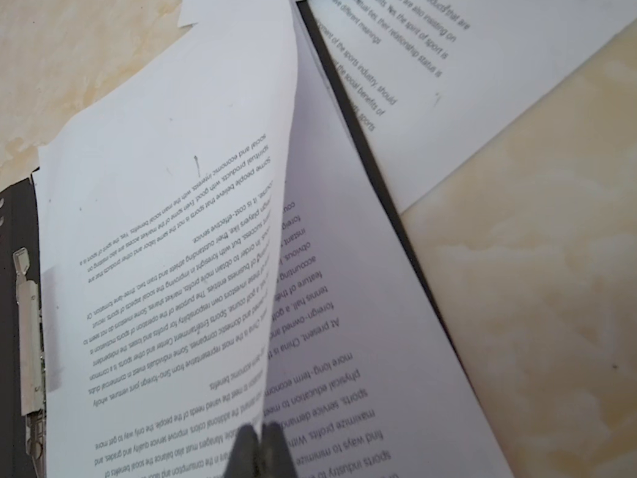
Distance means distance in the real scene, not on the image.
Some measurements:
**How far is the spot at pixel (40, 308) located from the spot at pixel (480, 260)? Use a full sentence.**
The distance of the spot at pixel (40, 308) from the spot at pixel (480, 260) is about 24.4 centimeters.

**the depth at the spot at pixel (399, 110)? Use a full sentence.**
Looking through the camera, the spot at pixel (399, 110) is about 17.5 centimeters away.

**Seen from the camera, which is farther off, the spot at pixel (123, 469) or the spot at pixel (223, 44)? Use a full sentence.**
Between the spot at pixel (123, 469) and the spot at pixel (223, 44), the object deeper in the scene is the spot at pixel (223, 44).

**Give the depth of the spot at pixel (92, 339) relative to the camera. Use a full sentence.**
The spot at pixel (92, 339) appears at a camera distance of 21.5 centimeters.

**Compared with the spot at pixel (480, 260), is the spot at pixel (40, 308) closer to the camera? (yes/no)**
no

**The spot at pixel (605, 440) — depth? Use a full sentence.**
Judging by eye, the spot at pixel (605, 440) is 13.1 centimeters from the camera.

